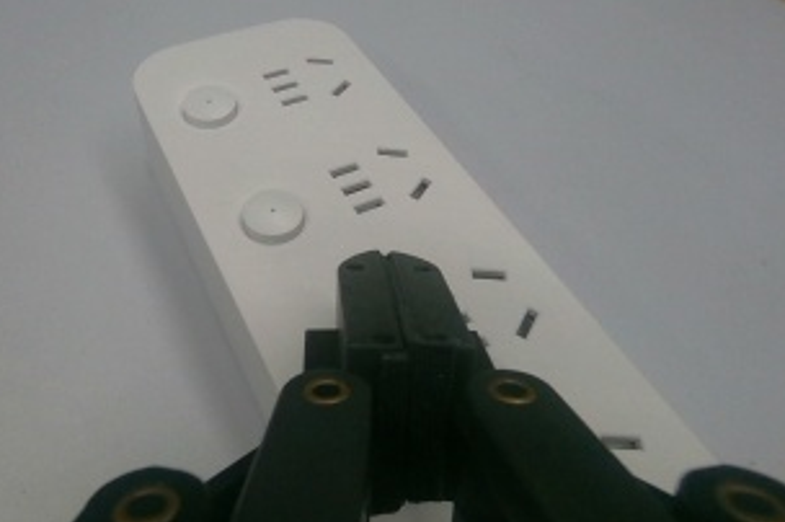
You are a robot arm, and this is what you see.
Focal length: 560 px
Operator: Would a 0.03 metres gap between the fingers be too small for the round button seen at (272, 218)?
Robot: No
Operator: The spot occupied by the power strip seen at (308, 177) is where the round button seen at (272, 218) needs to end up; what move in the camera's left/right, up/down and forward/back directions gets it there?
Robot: Right 0.008 metres; up 0.011 metres; forward 0.010 metres
